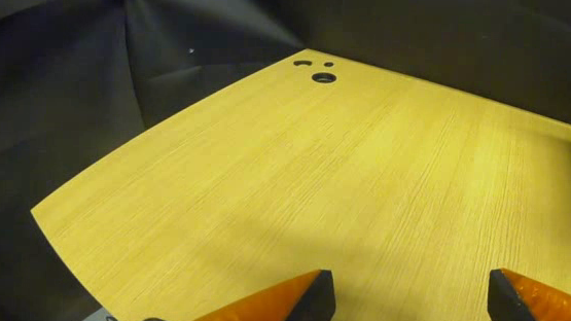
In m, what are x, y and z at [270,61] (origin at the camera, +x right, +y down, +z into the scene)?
(-0.052, -0.285, 0.826)

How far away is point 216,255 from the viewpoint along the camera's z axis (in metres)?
0.35

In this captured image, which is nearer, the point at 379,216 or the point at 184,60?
the point at 379,216

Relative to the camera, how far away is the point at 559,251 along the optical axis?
292 mm

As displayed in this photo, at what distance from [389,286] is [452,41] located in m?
0.52

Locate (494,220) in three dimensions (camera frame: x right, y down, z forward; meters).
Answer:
(0.260, 0.096, 0.356)

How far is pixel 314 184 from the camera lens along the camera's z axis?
438 mm

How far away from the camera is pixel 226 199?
1.388ft

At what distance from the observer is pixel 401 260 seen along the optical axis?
1.088 feet

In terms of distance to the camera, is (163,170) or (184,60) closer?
(163,170)

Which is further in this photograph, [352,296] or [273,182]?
[273,182]

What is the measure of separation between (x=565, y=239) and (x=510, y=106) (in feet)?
1.34

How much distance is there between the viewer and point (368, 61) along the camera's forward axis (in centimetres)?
69.9

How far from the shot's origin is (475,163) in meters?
0.45

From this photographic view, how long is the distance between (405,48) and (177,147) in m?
0.49

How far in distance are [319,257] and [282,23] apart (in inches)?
24.83

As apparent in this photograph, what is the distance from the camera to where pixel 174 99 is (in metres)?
0.86
